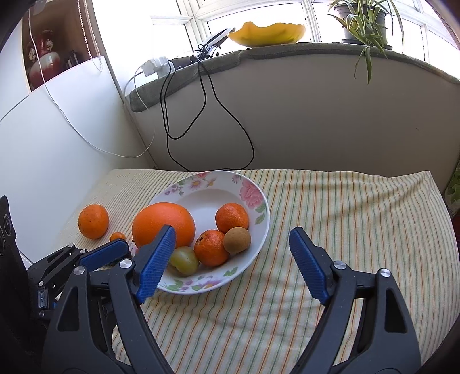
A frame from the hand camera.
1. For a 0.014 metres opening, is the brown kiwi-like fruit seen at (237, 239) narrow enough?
no
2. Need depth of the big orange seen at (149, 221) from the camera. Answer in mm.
169 millimetres
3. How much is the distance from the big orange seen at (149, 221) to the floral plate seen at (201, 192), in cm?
10.4 centimetres
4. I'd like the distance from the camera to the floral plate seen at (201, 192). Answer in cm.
26.1 centimetres
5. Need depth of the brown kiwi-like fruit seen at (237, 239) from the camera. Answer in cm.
16.2 centimetres
